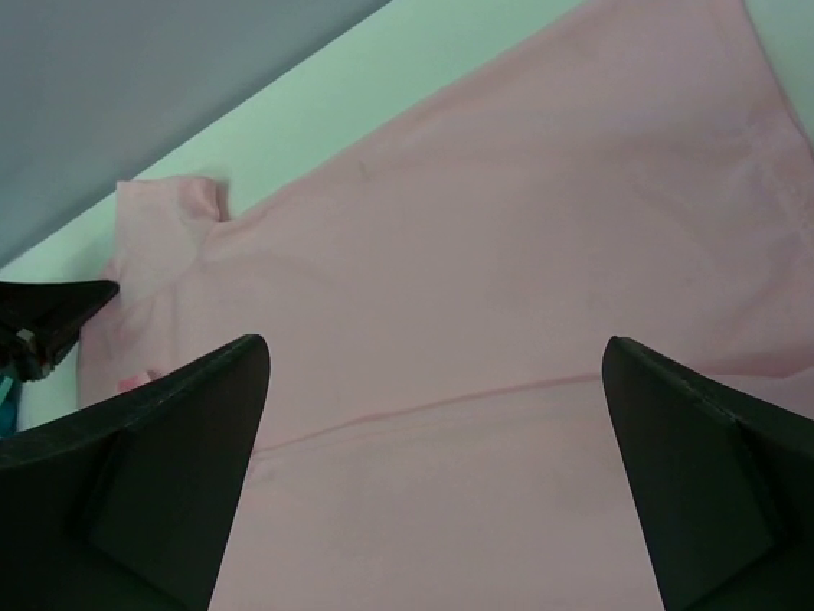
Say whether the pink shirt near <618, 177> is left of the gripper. No.
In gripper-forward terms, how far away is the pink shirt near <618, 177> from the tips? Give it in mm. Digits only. 145
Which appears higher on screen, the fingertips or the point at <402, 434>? The fingertips.
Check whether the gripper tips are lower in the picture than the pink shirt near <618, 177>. Yes.
